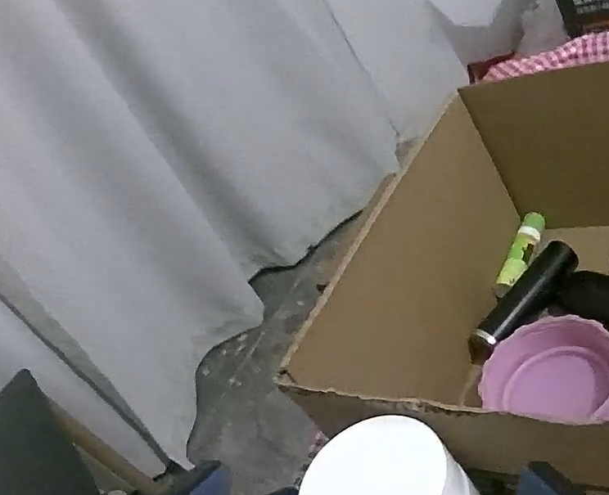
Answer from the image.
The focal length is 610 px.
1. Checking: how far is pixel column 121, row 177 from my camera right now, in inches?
47 inches
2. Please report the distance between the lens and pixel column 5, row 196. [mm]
1005 millimetres
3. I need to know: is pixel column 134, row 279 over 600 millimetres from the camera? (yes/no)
yes
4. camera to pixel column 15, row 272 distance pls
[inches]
39 inches
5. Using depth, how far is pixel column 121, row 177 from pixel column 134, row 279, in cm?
21 centimetres
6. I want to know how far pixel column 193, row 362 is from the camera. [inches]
52 inches
